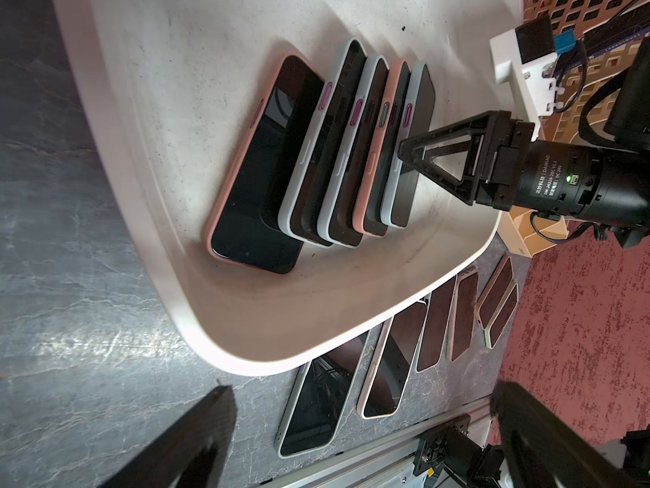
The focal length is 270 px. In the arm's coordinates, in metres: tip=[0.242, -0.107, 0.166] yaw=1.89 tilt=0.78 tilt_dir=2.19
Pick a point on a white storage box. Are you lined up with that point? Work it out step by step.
White storage box: pixel (170, 63)
Spot straight below the gripper: (228, 277)
Offset right in the image ≈ -0.014 m
Offset up in the image ≈ 0.127 m
Image right, in the arm's axes = (cos(yaw), sin(yaw)) = (cos(1.89), sin(1.89)) = (-0.314, 0.949)
Image up, in the arm's axes = (-sin(yaw), cos(yaw)) = (-0.949, -0.314)
Move = offset right × image right + offset up × image up = -0.014 × (-0.314, 0.949) + 0.127 × (-0.949, -0.314) = (-0.116, -0.053) m
New position = tip + move = (0.242, -0.107) + (-0.116, -0.053) = (0.126, -0.160) m
Length of the move = √((-0.116)² + (-0.053)²) = 0.128 m
Lined up (within 0.02 m)? 0.128 ≥ 0.02, so no
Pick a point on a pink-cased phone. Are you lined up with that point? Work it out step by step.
Pink-cased phone: pixel (362, 202)
Spot straight below the gripper: (228, 277)
Offset right in the image ≈ 0.108 m
Offset up in the image ≈ 0.042 m
Image right, in the arm's axes = (cos(yaw), sin(yaw)) = (cos(1.89), sin(1.89)) = (-0.314, 0.949)
Image up, in the arm's axes = (-sin(yaw), cos(yaw)) = (-0.949, -0.314)
Move = offset right × image right + offset up × image up = 0.108 × (-0.314, 0.949) + 0.042 × (-0.949, -0.314) = (-0.074, 0.089) m
New position = tip + move = (0.242, -0.107) + (-0.074, 0.089) = (0.168, -0.018) m
Length of the move = √((-0.074)² + 0.089²) = 0.116 m
Lined up (within 0.02 m)? 0.116 ≥ 0.02, so no
